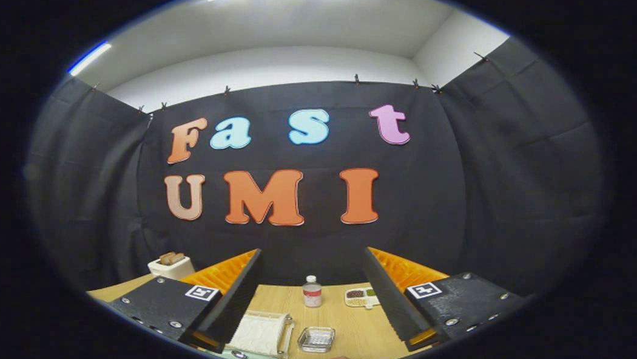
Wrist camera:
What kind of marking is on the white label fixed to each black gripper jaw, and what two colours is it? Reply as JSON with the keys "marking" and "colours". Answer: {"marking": "square fiducial marker", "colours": ["black", "white"]}
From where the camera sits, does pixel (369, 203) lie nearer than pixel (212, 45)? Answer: yes
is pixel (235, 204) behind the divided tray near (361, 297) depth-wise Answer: yes
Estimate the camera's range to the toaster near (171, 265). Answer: 55.1 centimetres.
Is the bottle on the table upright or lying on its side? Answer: Upright
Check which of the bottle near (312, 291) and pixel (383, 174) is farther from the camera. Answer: That would be pixel (383, 174).
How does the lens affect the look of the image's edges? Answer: The wide fisheye lens leaves a dark, rounded border around the view.
